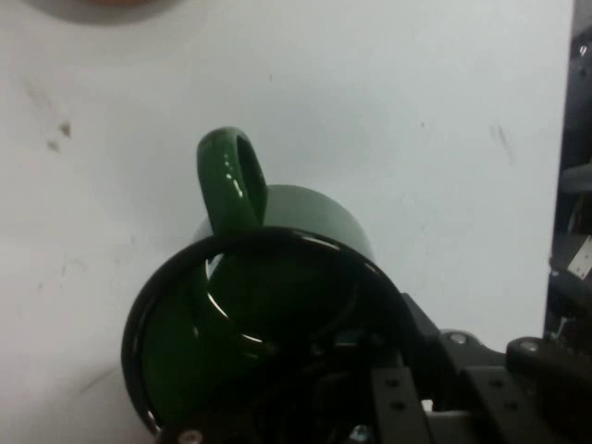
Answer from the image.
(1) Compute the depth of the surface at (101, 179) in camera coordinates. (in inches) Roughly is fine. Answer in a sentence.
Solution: It's about 12 inches away.
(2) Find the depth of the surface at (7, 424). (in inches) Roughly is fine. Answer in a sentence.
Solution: The camera is 12 inches from the surface at (7, 424).
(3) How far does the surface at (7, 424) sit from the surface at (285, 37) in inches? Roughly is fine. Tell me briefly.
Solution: Around 10 inches, point to point.
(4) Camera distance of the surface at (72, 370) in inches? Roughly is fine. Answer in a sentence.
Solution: The surface at (72, 370) sits about 12 inches away.
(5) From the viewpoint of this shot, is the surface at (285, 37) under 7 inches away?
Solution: No
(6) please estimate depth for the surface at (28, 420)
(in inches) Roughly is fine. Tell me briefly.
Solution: Approximately 12 inches.
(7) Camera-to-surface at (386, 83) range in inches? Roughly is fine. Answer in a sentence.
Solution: It's 12 inches away.
